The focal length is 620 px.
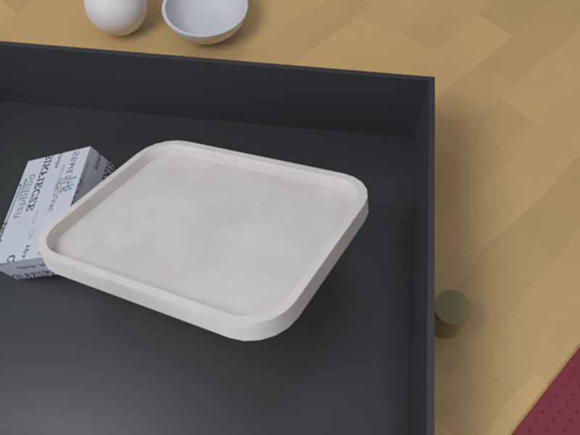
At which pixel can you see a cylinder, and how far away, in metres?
(451, 313), 0.424 metres

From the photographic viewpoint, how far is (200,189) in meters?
0.447

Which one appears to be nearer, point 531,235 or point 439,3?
point 531,235

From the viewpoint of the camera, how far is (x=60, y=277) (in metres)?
0.470

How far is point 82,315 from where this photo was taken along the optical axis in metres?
0.454

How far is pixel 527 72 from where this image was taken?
573 mm

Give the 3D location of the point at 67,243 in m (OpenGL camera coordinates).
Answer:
(-0.150, -0.017, -0.415)

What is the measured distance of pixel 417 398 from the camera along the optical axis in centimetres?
38.2

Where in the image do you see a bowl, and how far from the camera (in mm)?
(204,19), 604 mm

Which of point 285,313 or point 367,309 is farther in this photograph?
point 367,309

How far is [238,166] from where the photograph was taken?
0.463m

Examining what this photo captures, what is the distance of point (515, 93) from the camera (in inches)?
22.07

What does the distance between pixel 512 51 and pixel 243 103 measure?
0.875ft

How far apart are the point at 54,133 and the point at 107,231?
16.6cm

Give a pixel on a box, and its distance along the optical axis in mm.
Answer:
(46, 204), 452 mm

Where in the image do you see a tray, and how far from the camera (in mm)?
(209, 235), 403 mm

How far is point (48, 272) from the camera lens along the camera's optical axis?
44.8cm

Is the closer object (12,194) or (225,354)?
(225,354)

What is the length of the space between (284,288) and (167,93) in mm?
239

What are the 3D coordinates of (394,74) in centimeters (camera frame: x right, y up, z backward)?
(8.0, 11.0, -47.3)

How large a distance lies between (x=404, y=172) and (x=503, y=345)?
15.9 cm
